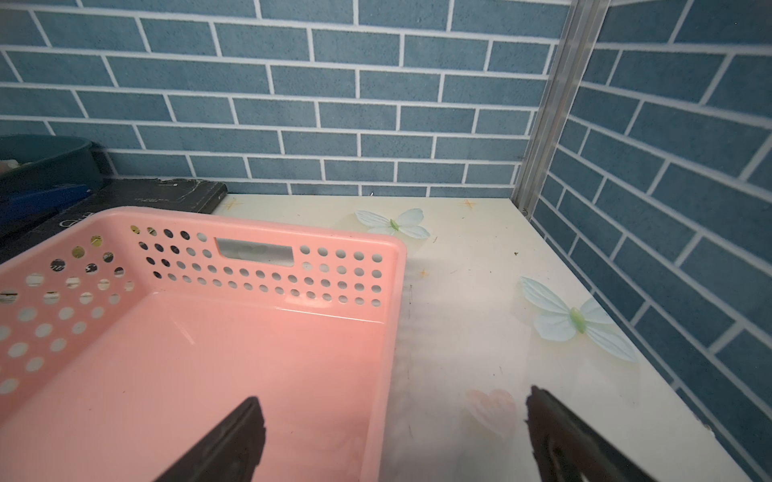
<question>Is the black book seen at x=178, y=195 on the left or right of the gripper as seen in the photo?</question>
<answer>Left</answer>
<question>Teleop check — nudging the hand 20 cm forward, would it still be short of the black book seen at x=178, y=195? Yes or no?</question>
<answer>Yes</answer>
